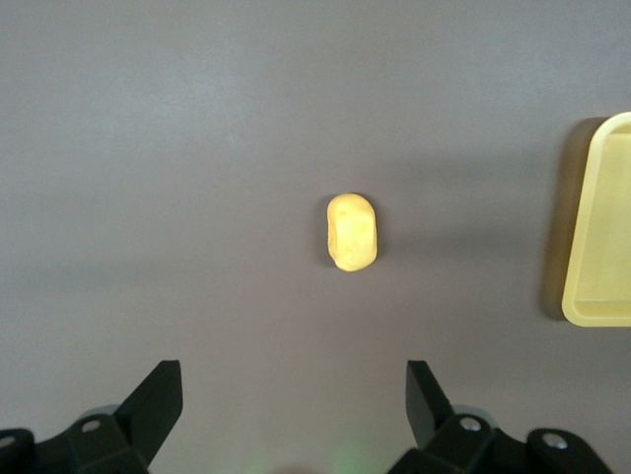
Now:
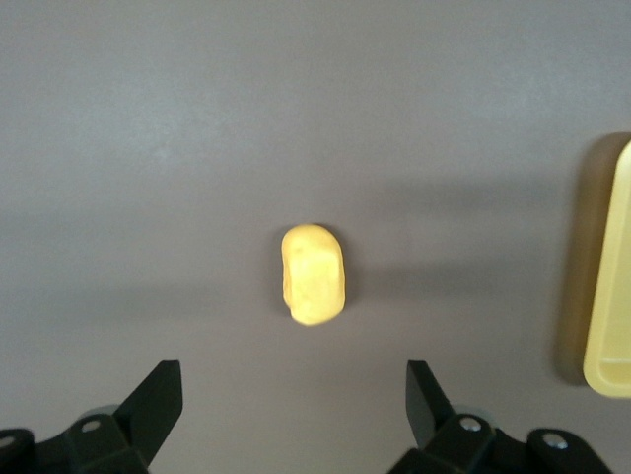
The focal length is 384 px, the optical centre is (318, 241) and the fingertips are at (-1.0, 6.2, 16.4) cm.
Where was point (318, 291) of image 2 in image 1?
[357, 244]
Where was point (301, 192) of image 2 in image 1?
[342, 167]
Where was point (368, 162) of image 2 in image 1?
[395, 144]
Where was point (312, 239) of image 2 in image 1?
[352, 204]
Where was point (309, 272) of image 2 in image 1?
[350, 229]
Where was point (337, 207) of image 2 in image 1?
[371, 180]
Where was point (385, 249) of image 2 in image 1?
[407, 212]
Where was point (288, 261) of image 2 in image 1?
[334, 221]
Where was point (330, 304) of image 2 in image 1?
[366, 255]
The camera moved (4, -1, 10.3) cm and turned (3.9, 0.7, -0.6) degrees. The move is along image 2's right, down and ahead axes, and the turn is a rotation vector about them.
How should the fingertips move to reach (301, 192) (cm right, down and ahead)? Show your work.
Same point in image 1: (342, 167)
Lens distortion: small
Corrected for the turn = (342, 167) rotated by (-3.9, -0.7, 0.6) degrees = (338, 194)
Shift in x = 338 - 301 = 37 px
Pixels from centre = 338 - 318 = 20 px
Depth = (focal length * move right - pixels from centre * move ahead) / shift = (384 * 4 - 20 * 10.3) / 37 = (1536 - 206) / 37 = 1330 / 37 = 35.9 cm
Right of the camera = (x - centre x) * depth / focal length = (301 - 318) * 35.9 / 384 = -1.6 cm
Down from the camera = (y - centre y) * depth / focal length = (192 - 241) * 35.9 / 384 = -4.6 cm
From the fingertips = (right, down, depth) - fingertips = (-1.6, -4.6, 35.9) - (-1.0, 6.2, 16.4) = (-0.6, -10.8, 19.5) cm
Between the fingers? no
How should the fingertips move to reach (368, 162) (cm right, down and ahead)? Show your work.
Same point in image 1: (395, 144)
Lens distortion: small
Corrected for the turn = (395, 144) rotated by (-3.9, -0.7, 0.6) degrees = (390, 172)
Shift in x = 390 - 368 = 22 px
Pixels from centre = 390 - 318 = 72 px
Depth = (focal length * move right - pixels from centre * move ahead) / shift = (384 * 4 - 72 * 10.3) / 22 = (1536 - 741.6) / 22 = 794.4 / 22 = 36.1 cm
Right of the camera = (x - centre x) * depth / focal length = (368 - 318) * 36.1 / 384 = 4.7 cm
Down from the camera = (y - centre y) * depth / focal length = (162 - 241) * 36.1 / 384 = -7.4 cm
From the fingertips = (right, down, depth) - fingertips = (4.7, -7.4, 36.1) - (-1.0, 6.2, 16.4) = (5.7, -13.6, 19.7) cm
Between the fingers? no
